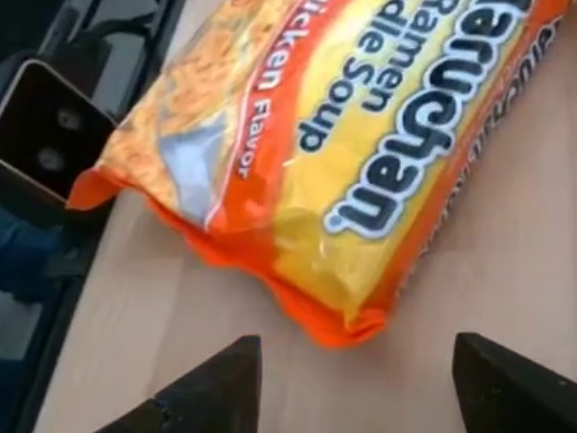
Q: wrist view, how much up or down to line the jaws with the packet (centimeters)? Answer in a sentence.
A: The vertical component of the packet's offset from the gripper axis, in the wrist image, is 4.0 cm up.
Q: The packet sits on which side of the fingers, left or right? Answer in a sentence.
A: To grasp the packet, the jaws have to slide left.
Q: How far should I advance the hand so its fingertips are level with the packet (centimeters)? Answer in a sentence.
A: Only counting the approach direction, the packet is forward of the fingertip plane by 3.4 cm.
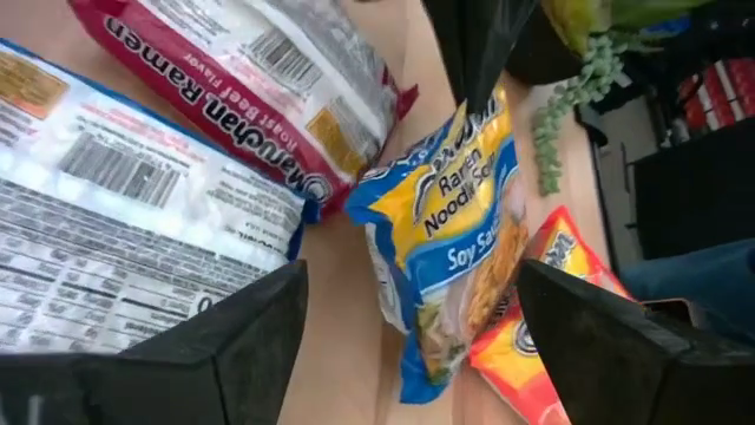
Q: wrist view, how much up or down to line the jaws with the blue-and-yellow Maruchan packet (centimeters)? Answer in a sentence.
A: The vertical component of the blue-and-yellow Maruchan packet's offset from the gripper axis, in the wrist image, is 0.9 cm up.
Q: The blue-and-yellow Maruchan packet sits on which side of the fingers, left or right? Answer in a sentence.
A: To grasp the blue-and-yellow Maruchan packet, the jaws have to slide right.
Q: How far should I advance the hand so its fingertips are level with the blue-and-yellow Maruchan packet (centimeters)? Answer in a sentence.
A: Only counting the approach direction, the blue-and-yellow Maruchan packet is forward of the fingertip plane by 4.7 cm.
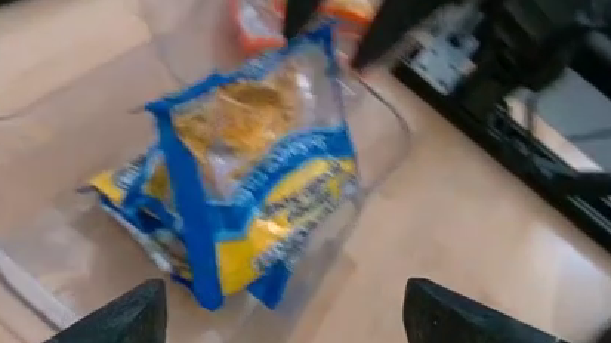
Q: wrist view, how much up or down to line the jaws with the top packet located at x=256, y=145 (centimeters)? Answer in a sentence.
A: The vertical component of the top packet located at x=256, y=145's offset from the gripper axis, in the wrist image, is 0.7 cm up.
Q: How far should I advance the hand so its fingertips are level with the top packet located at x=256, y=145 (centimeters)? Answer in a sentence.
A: Only counting the approach direction, the top packet located at x=256, y=145 is forward of the fingertip plane by 16.0 cm.
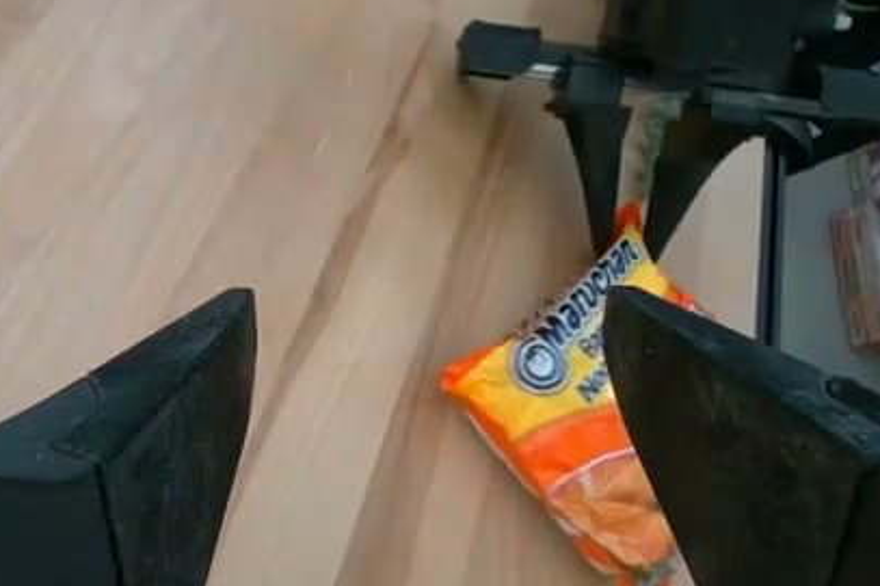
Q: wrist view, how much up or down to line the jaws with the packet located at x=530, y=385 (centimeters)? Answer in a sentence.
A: The vertical component of the packet located at x=530, y=385's offset from the gripper axis, in the wrist image, is 9.6 cm down.
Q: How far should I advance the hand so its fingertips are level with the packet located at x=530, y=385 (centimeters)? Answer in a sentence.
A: Only counting the approach direction, the packet located at x=530, y=385 is forward of the fingertip plane by 12.6 cm.
